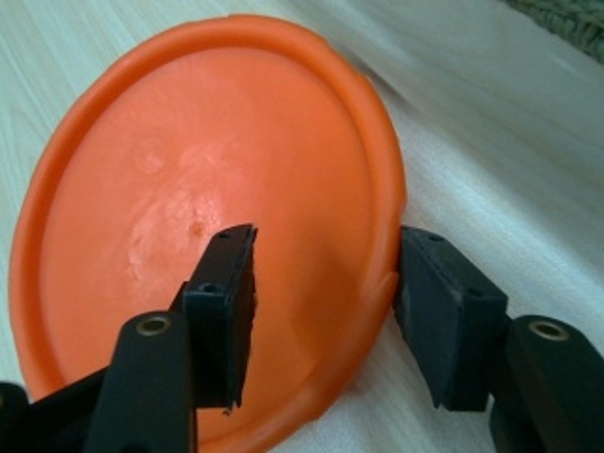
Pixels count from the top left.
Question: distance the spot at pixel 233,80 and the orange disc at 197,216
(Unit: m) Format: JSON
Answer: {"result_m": 0.049}

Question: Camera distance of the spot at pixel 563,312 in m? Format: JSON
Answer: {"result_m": 0.102}

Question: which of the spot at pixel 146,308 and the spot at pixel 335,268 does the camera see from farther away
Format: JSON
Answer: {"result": "spot at pixel 146,308"}

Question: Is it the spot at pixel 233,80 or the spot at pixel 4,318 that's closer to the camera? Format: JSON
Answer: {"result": "spot at pixel 233,80"}

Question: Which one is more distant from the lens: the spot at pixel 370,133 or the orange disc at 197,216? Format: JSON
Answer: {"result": "orange disc at 197,216"}

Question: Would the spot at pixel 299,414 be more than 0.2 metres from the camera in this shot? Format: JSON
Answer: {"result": false}

